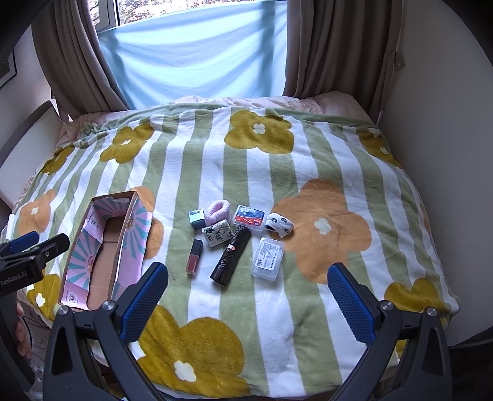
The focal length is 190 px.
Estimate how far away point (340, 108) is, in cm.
70.3
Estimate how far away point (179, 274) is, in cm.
40.0
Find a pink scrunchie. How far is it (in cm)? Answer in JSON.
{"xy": [218, 211], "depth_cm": 44.1}
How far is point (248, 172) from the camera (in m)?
0.54
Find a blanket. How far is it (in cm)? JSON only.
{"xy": [308, 173], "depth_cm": 50.9}
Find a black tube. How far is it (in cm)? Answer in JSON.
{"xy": [231, 254], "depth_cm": 40.7}
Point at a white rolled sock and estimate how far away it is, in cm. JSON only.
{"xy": [279, 224], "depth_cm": 44.5}
